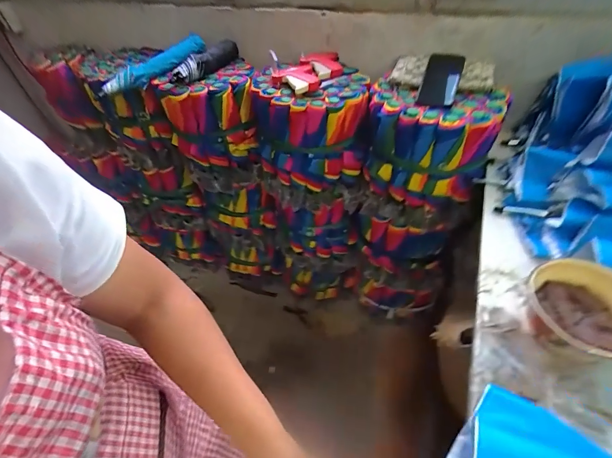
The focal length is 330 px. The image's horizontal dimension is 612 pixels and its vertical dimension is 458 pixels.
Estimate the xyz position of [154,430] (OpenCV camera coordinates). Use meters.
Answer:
(-0.153, 0.205, 0.335)

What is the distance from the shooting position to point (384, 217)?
35.92 inches

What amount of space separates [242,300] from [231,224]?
0.432m

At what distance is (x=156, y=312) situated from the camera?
34.1cm

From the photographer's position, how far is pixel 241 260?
1351 mm

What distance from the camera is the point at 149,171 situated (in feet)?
3.728

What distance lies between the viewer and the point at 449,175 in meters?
0.731

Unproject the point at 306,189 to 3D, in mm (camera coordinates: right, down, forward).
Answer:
(2, -108, 900)

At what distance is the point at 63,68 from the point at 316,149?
0.951m

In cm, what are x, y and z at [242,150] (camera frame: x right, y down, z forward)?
(-18.4, -22.7, 95.8)

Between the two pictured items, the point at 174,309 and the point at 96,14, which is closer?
the point at 174,309

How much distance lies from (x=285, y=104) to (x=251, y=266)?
76.9 cm

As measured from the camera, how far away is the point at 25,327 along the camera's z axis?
177 millimetres

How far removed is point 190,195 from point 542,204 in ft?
3.515

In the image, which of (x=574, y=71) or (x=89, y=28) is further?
(x=89, y=28)

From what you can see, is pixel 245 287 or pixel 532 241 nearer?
pixel 532 241

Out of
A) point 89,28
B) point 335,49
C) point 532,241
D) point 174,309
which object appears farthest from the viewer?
point 89,28

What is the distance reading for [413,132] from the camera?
2.257ft

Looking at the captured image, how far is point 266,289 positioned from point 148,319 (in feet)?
3.687

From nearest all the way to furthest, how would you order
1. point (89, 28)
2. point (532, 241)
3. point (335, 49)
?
1. point (532, 241)
2. point (335, 49)
3. point (89, 28)

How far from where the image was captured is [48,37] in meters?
1.227

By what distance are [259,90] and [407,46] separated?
373 mm

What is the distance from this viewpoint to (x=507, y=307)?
0.514 metres
